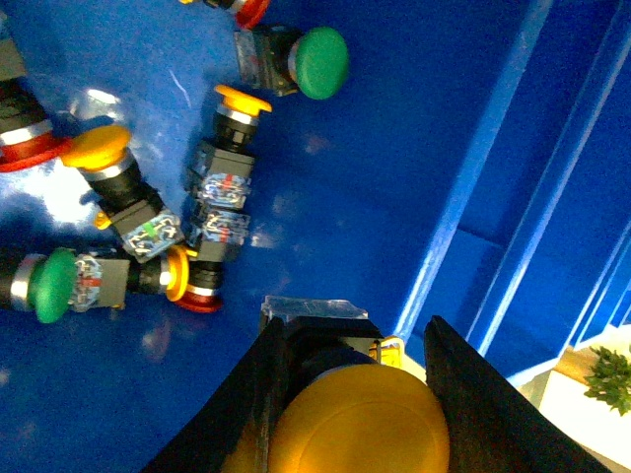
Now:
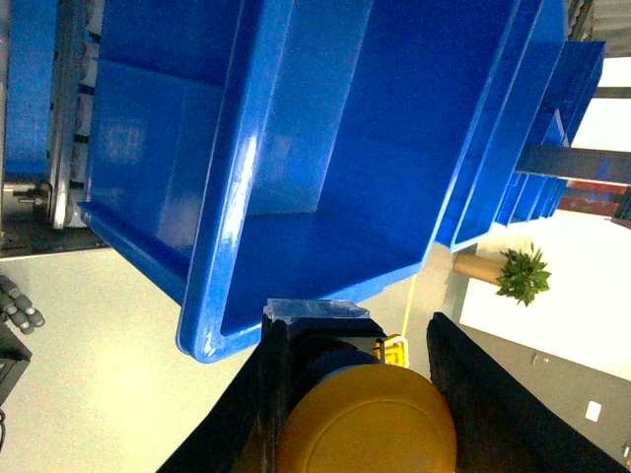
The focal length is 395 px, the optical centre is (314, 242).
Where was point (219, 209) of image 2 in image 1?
[485, 328]
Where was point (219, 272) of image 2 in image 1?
hidden
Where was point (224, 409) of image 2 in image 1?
on the gripper
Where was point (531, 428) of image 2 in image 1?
on the gripper
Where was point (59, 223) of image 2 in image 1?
hidden
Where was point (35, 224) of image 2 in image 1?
hidden
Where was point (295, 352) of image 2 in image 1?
on the gripper
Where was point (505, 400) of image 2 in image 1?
on the gripper
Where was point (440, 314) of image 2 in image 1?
on the gripper
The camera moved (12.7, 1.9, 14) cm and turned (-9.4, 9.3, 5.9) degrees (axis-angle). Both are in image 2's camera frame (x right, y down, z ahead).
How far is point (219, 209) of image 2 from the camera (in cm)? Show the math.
Match in image 1: (485, 328)
Lens distortion: small
Corrected for the turn = (485, 328) rotated by (9.4, -9.3, -5.9) degrees = (415, 246)
Shift in x = 415 - 219 = 196 px
Pixels from centre = 415 - 314 = 101 px
Depth = (focal length * move right - pixels from centre * move ahead) / shift = (395 * 12.7 - 101 * 14) / 196 = (5016.5 - 1414) / 196 = 3602.5 / 196 = 18.4 cm
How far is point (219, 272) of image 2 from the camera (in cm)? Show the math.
Match in image 1: hidden, so can't triangulate
Depth by eye ~ 19.2 cm
